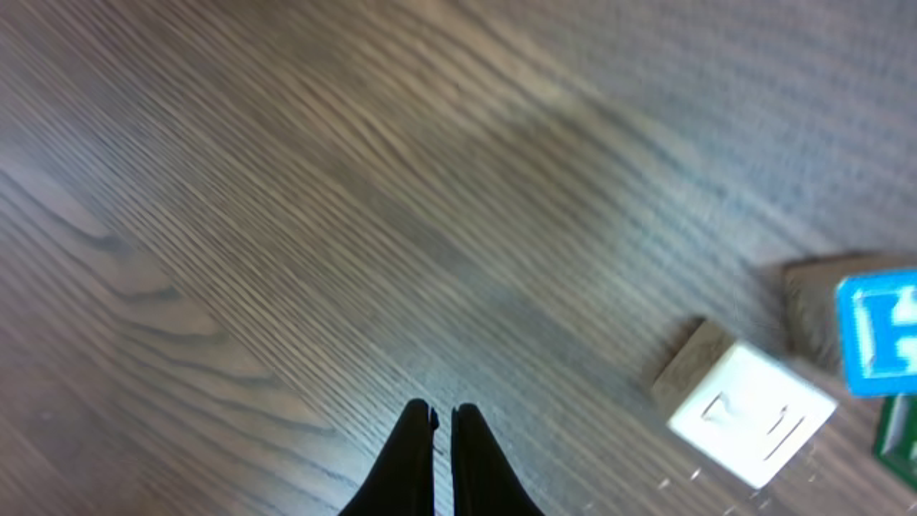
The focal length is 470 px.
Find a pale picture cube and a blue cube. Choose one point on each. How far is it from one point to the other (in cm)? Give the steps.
Pale picture cube: at (740, 406), depth ≈ 12.4 cm
Blue cube: at (877, 303), depth ≈ 11.4 cm
Gap across the image ≈ 4.0 cm
Depth gap = 12.4 − 11.4 = 1.0 cm
Distance = √(gap across the image² + depth gap²) = √(4.0² + 1.0²) = 4.1 cm
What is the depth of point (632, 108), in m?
0.152
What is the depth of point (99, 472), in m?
0.221
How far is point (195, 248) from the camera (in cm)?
19.7
